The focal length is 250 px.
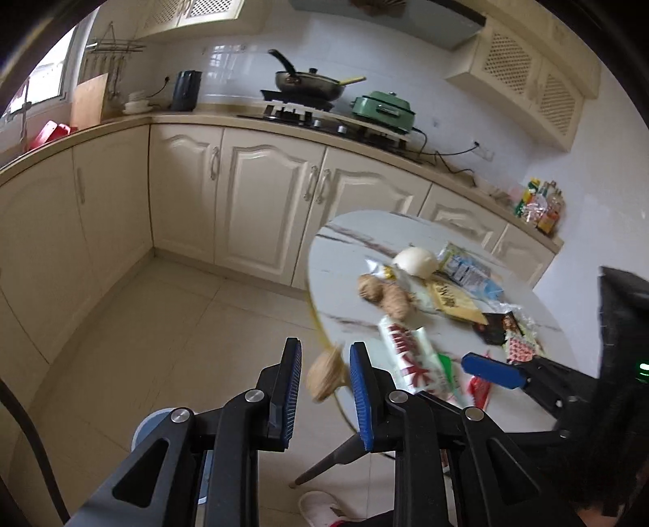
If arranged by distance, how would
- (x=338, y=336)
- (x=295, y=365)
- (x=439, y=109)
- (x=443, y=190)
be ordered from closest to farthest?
(x=295, y=365), (x=338, y=336), (x=443, y=190), (x=439, y=109)

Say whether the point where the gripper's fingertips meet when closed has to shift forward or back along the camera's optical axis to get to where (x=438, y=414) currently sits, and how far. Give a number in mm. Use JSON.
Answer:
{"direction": "back", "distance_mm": 58}

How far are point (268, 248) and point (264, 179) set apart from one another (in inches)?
13.08

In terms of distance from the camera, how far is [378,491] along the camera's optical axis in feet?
2.148

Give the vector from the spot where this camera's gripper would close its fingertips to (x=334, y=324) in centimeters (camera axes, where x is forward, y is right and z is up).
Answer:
(15.3, 1.1, -0.9)

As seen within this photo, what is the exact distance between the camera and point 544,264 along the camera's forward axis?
37.78 inches

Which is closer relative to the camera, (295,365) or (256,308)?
(295,365)

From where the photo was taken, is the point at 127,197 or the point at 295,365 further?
the point at 127,197

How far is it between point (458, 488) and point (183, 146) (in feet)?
4.053

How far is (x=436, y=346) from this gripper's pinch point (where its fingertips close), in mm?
203

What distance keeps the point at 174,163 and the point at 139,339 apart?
77.9cm

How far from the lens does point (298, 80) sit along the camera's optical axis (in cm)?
80.2

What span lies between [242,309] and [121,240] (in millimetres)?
665

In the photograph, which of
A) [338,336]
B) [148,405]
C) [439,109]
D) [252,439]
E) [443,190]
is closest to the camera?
[252,439]

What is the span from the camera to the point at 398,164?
33.53 inches

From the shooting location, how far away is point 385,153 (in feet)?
2.741

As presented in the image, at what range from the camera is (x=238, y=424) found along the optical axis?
6.3 cm

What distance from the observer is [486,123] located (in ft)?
3.487

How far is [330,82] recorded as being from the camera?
83.7cm

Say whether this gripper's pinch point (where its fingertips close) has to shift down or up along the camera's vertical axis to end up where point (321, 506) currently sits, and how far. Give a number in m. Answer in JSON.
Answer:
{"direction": "down", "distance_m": 0.642}

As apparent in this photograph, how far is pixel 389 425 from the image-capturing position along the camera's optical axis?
0.070m

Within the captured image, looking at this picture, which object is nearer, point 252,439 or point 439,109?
point 252,439

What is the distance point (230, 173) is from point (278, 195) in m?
0.232

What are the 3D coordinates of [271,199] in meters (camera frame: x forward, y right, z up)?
(1.008, -0.219, 0.350)

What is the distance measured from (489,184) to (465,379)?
4.191 feet

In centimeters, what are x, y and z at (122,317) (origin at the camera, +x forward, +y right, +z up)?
(88.8, -90.1, -14.3)

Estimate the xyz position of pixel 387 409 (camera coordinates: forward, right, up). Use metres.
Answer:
(0.076, 0.020, -0.041)
